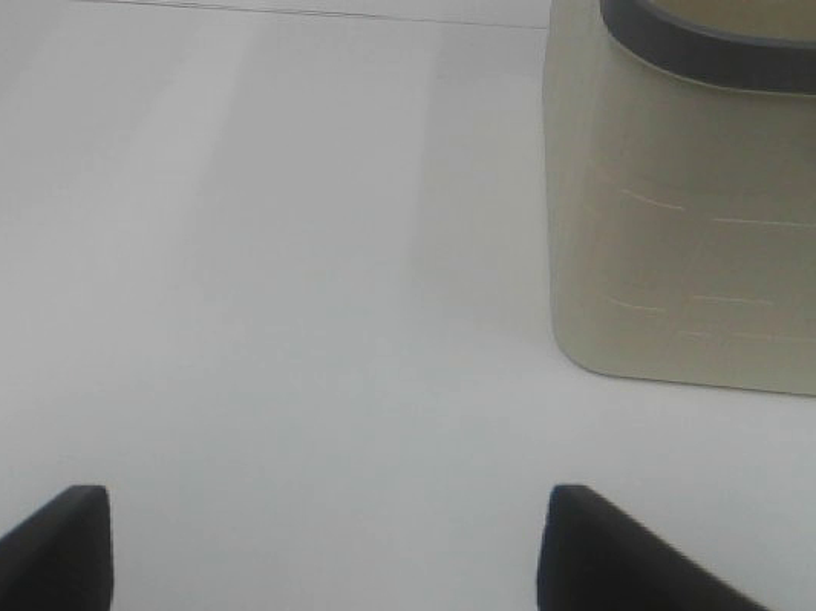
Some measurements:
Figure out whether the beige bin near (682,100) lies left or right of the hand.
right
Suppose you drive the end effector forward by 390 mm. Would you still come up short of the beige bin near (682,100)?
no
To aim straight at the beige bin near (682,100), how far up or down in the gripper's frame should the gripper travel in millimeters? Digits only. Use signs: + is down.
-54
